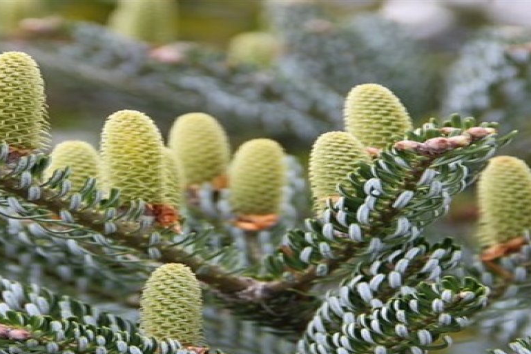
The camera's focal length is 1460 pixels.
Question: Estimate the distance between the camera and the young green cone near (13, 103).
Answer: 0.563 metres.

